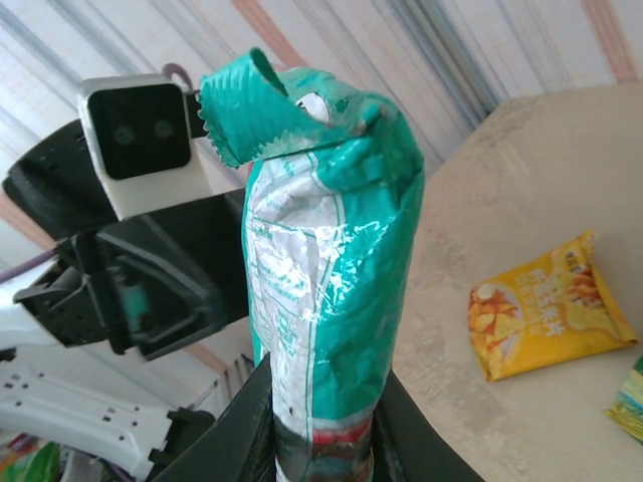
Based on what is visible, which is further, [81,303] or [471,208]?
[471,208]

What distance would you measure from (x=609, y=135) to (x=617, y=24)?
15.1cm

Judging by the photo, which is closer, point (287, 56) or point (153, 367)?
point (287, 56)

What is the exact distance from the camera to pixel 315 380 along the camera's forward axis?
6.2cm

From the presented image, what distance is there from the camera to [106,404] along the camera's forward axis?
1.422ft

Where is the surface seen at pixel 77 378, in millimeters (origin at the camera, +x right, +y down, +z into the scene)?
(-451, 261, 732)

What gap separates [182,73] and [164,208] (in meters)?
0.57

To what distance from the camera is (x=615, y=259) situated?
395 millimetres

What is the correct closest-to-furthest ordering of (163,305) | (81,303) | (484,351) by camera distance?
1. (163,305)
2. (81,303)
3. (484,351)

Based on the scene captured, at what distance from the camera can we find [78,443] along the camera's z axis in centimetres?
41.0

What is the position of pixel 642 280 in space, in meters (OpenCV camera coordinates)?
(0.299, 0.039, 0.363)

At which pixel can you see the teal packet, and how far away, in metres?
(332, 261), 0.056 metres

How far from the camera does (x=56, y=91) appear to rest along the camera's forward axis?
630 mm

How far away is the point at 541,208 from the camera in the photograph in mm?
519

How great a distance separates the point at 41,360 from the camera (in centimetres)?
70.6

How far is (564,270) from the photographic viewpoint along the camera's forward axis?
1.320ft

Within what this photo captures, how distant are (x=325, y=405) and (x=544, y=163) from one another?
2.057 ft

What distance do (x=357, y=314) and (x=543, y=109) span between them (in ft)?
2.51
